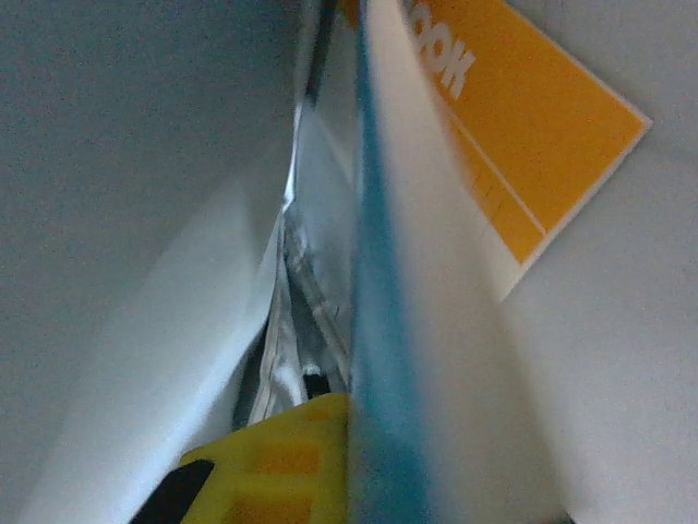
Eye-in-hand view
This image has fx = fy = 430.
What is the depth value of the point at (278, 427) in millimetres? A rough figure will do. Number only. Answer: 74
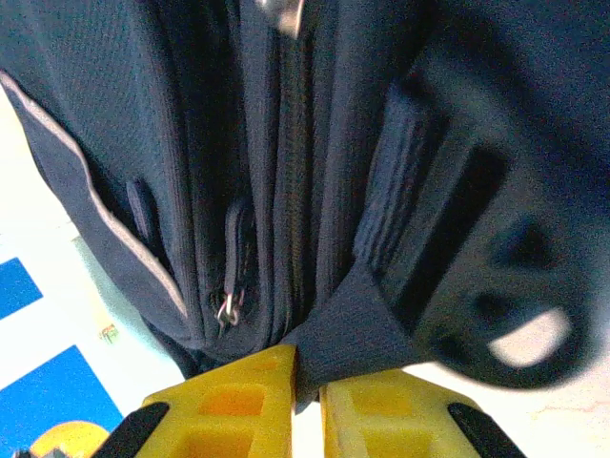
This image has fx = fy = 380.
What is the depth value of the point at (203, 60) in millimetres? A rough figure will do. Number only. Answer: 78
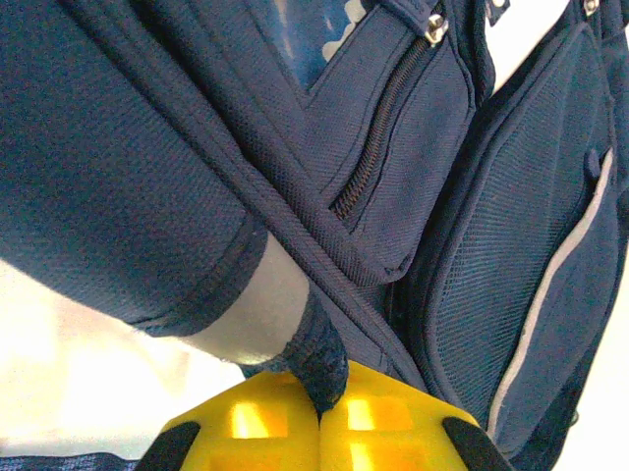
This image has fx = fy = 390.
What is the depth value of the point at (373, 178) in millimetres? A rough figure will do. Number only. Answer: 136
